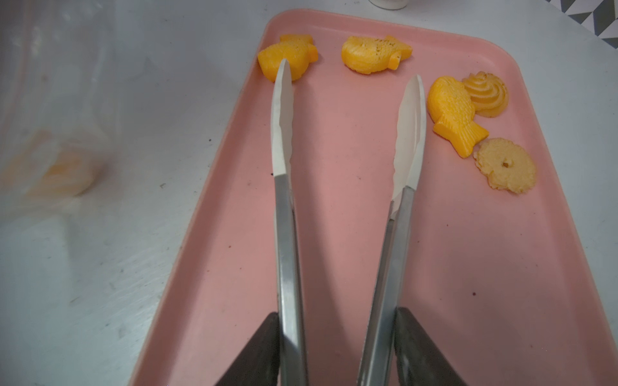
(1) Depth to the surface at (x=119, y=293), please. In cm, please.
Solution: approx. 11.1 cm
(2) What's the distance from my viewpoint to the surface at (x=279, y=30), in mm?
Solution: approx. 207 mm
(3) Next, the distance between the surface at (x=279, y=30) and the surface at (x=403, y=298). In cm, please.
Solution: approx. 23.8 cm
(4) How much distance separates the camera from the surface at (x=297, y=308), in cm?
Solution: approx. 8.3 cm
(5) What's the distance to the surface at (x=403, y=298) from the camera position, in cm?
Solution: approx. 11.8 cm
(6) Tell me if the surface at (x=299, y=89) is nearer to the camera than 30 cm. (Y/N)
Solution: Y
